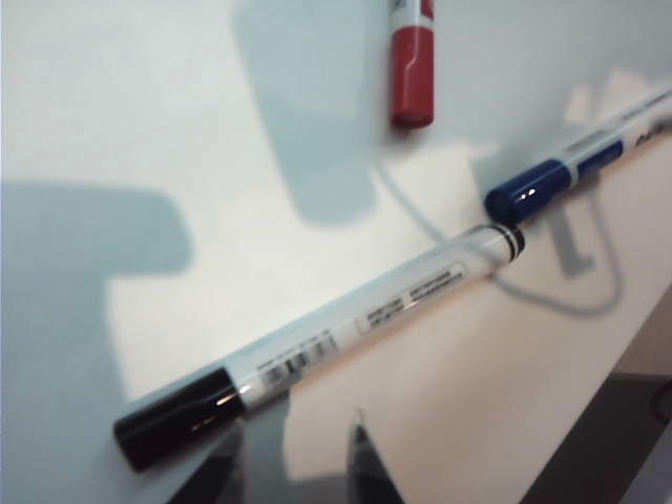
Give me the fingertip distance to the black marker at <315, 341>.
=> 47 mm.
